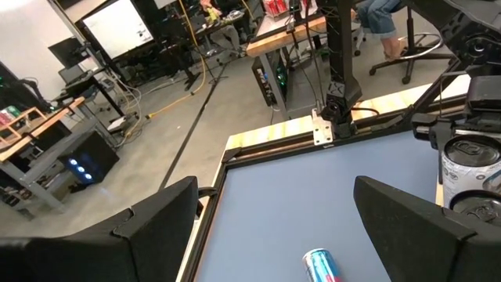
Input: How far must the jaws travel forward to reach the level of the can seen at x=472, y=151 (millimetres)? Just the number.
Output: 171
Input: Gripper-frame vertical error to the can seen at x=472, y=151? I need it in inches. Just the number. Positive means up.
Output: -2.0
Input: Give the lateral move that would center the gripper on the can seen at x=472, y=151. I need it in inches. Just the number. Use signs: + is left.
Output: -9.5
